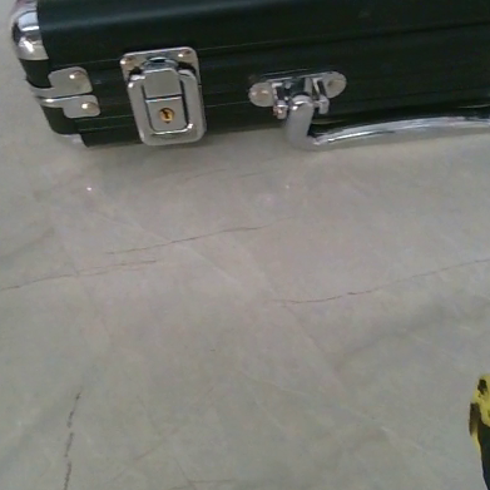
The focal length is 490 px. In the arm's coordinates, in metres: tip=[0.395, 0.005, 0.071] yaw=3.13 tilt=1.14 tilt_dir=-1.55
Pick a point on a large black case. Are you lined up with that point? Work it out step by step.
Large black case: at (322, 16)
Spot straight below the gripper: (237, 472)
Offset right in the picture ≈ 0.036 m
Offset up in the picture ≈ 0.127 m
Picture right, in the arm's axes = (cos(yaw), sin(yaw)) = (cos(3.13), sin(3.13)) = (-1.000, 0.012)
Picture up, in the arm's axes = (-sin(yaw), cos(yaw)) = (-0.012, -1.000)
Move = offset right × picture right + offset up × picture up = 0.036 × (-1.000, 0.012) + 0.127 × (-0.012, -1.000) = (-0.038, -0.127) m
New position = tip + move = (0.395, 0.005) + (-0.038, -0.127) = (0.357, -0.122) m
Length of the move = √((-0.038)² + (-0.127)²) = 0.133 m
Lined up (within 0.02 m)? 0.133 ≥ 0.02, so no
